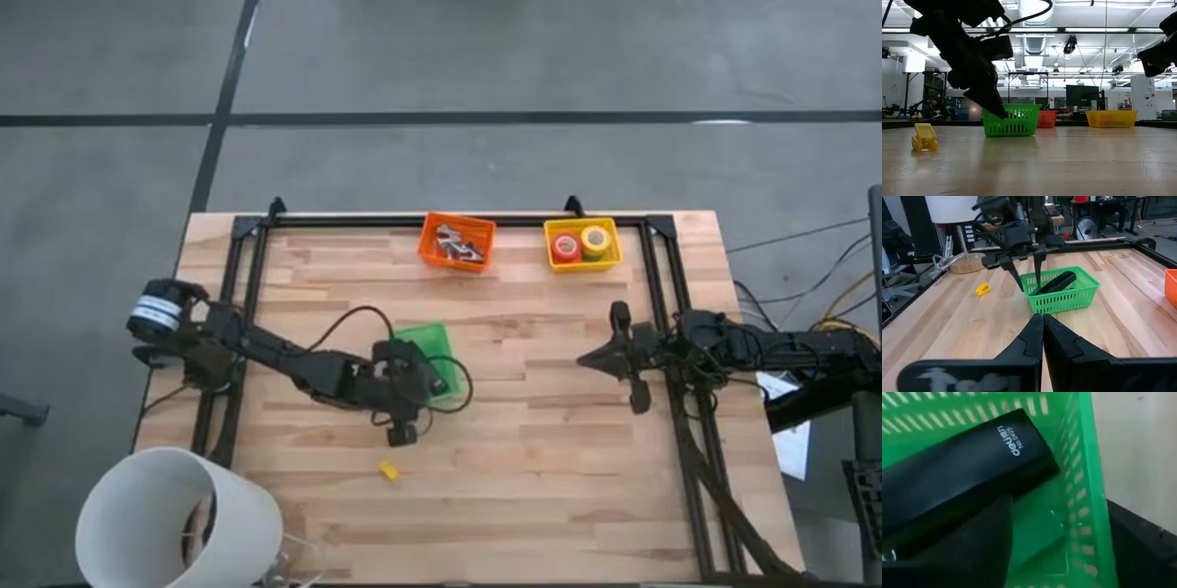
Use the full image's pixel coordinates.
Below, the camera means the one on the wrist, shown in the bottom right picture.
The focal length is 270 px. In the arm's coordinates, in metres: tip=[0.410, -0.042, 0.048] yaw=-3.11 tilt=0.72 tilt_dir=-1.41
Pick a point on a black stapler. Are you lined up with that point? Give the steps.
Black stapler: pixel (920, 495)
Spot straight below the gripper: (1055, 516)
Error right in the image ~ -0.053 m
Error up in the image ~ 0.004 m
Image right, in the arm's axes = (cos(yaw), sin(yaw)) = (cos(-3.11), sin(-3.11)) = (-1.000, -0.032)
Image up, in the arm's axes = (-sin(yaw), cos(yaw)) = (0.032, -1.000)
Move = error right * image right + error up * image up = -0.053 * (-1.000, -0.032) + 0.004 * (0.032, -1.000) = (0.053, -0.002) m
Target = tip + move = (0.410, -0.042) + (0.053, -0.002) = (0.463, -0.044) m
Distance to move = sqrt(0.053**2 + (-0.002)**2) = 0.053 m
Lined up (within 0.02 m)? 0.053 >= 0.02, so no
